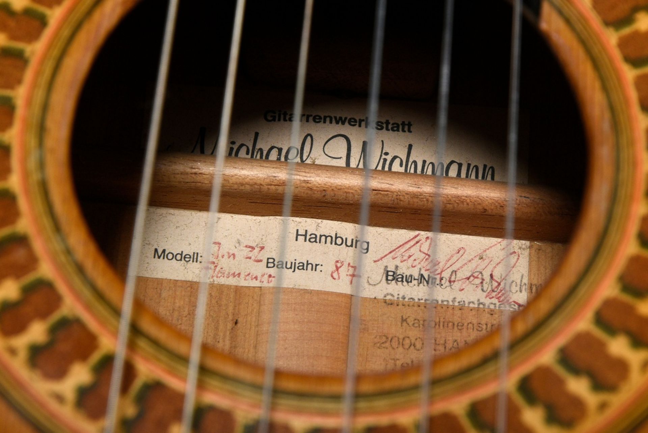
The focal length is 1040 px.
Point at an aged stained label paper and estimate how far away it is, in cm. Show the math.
Position in the image: (336, 259)
Edges: (145, 240), (527, 275)
Span in pixels = √((527 - 145)² + (275 - 240)²) = 384 px
Actual span ≈ 8.0 cm
Distance from the camera = focal length × actual span / span in pixels = 1040 × 8.0 / 384 = 21.7 cm
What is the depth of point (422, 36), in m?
0.224
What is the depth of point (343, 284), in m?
0.215
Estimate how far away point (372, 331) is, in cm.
21.4
